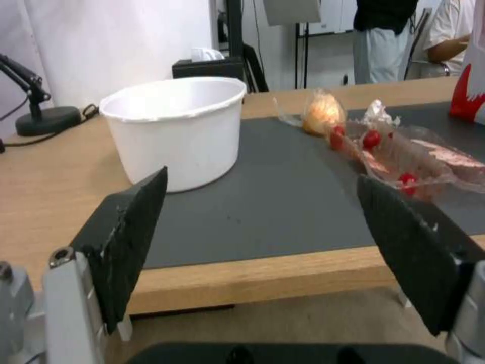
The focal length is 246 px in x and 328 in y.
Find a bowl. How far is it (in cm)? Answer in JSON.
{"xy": [174, 128], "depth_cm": 31.1}
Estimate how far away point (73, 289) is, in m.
0.065
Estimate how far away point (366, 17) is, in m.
1.410
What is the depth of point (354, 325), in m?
1.060
